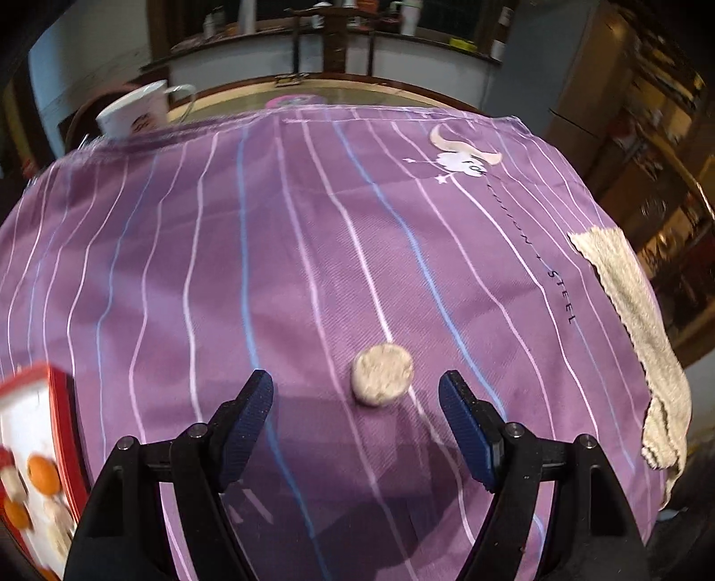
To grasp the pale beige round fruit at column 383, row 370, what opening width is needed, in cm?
3.2 cm.
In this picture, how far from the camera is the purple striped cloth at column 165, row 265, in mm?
176 mm.
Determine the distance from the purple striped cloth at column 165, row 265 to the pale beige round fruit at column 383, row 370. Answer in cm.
18.0 cm.
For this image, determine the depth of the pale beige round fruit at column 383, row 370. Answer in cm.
13.3 cm.
